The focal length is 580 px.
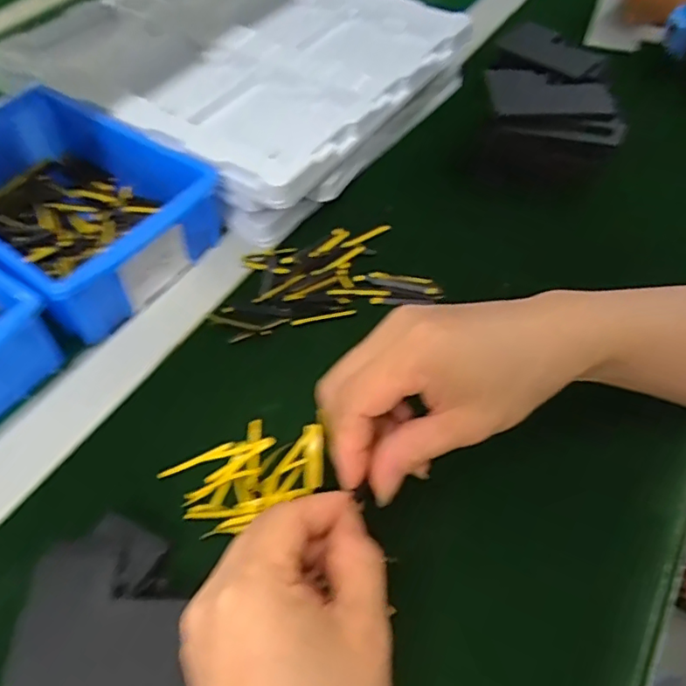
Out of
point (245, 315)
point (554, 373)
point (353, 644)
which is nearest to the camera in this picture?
point (353, 644)

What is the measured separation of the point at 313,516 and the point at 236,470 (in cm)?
9.7

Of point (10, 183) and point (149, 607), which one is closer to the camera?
point (149, 607)

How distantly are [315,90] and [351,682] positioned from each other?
15.94 inches

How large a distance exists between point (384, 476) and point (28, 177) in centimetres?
38.4

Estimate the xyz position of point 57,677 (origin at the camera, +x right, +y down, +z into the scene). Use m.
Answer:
(-0.119, 0.139, 0.244)

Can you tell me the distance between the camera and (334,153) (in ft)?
1.306

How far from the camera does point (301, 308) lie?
38.0 cm

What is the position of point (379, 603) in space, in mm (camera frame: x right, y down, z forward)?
(13, 95, 215)

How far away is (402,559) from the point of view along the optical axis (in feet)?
0.951

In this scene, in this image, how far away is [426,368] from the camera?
0.236 m

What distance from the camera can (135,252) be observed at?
35.6 centimetres

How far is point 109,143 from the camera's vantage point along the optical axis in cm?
43.1

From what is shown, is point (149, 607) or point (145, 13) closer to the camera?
point (149, 607)

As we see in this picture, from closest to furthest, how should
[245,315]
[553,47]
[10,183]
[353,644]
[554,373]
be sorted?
[353,644], [554,373], [245,315], [10,183], [553,47]

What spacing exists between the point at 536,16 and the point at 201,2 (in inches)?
14.31

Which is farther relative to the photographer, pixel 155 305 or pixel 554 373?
pixel 155 305

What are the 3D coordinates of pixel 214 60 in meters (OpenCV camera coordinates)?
(-0.109, -0.239, 0.477)

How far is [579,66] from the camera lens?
1.662 feet

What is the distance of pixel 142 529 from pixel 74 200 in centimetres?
27.9

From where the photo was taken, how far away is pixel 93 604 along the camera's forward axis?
25.9 centimetres

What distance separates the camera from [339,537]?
235mm

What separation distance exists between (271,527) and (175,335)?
0.203 metres
